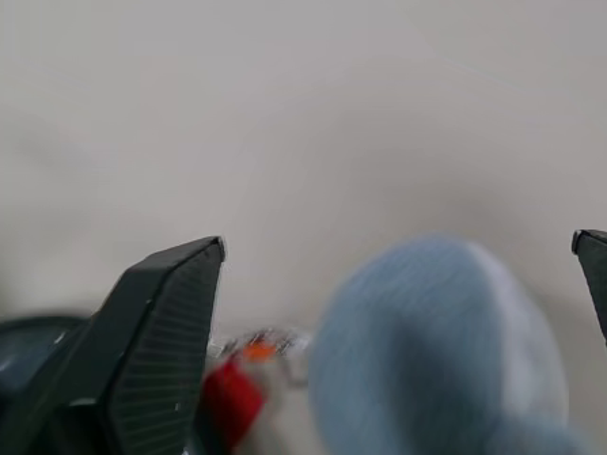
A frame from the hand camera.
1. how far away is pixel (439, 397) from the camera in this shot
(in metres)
~0.13m
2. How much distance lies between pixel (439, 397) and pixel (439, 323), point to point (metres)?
~0.02m
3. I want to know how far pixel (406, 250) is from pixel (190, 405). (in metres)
~0.09m
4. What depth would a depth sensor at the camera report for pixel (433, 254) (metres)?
~0.15m
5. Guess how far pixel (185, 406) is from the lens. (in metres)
~0.08m
